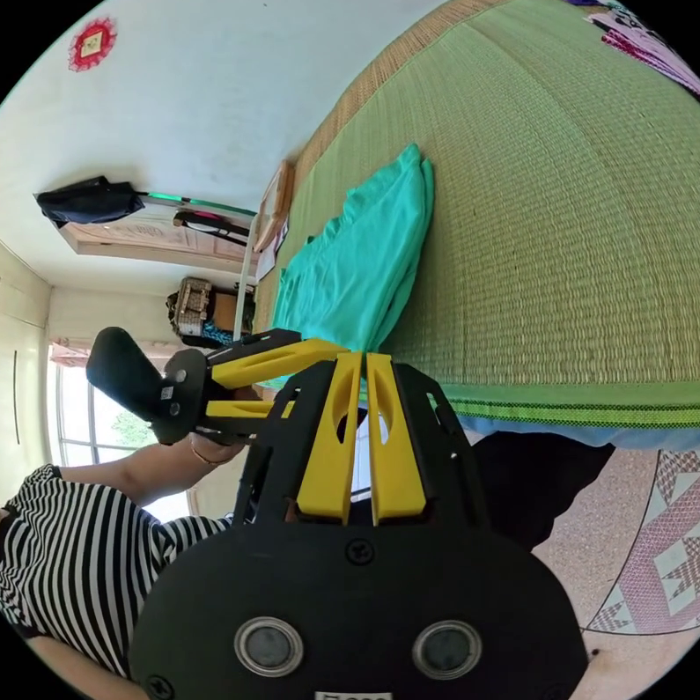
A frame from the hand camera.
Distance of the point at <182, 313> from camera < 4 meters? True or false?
true
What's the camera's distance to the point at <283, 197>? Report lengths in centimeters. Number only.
108.8
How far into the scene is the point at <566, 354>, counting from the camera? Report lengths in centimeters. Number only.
18.2
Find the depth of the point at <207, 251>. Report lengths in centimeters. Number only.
229.5
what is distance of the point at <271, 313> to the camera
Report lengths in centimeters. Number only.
108.2
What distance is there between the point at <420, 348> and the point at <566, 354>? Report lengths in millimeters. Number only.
196
